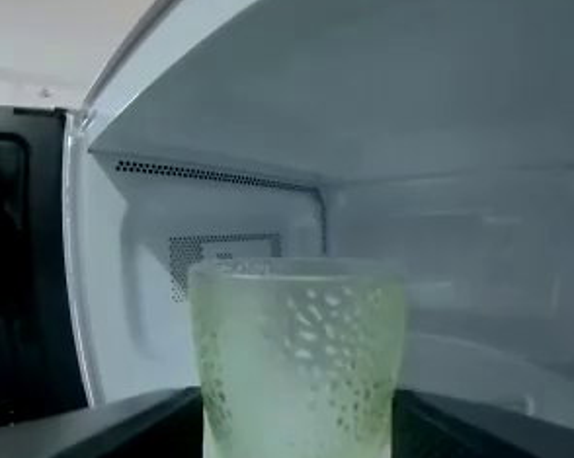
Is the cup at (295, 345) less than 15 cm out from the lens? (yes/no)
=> yes
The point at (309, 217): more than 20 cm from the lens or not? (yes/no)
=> yes
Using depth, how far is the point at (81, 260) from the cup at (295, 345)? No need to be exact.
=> 16 cm
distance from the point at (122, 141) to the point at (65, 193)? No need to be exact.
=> 5 cm
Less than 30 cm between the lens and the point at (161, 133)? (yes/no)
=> yes
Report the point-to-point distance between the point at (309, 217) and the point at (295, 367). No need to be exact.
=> 30 cm
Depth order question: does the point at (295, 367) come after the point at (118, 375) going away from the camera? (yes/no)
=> no
